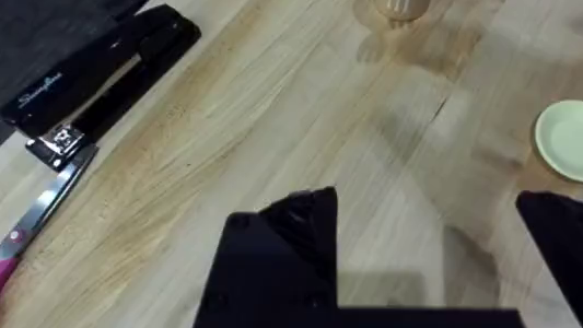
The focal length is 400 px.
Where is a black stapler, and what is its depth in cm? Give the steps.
Location: (65, 109)
Endpoints: (27, 141), (184, 18)
Size in pixels = √((184 - 27)² + (141 - 18)²) = 199 px
Real size ≈ 17.0 cm
Depth = focal length × real size / size in pixels = 400 × 17.0 / 199 = 34.2 cm
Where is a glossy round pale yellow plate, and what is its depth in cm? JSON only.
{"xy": [580, 139], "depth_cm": 36.2}
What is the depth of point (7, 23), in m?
1.43
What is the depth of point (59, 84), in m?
0.31
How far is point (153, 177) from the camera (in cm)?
34.7
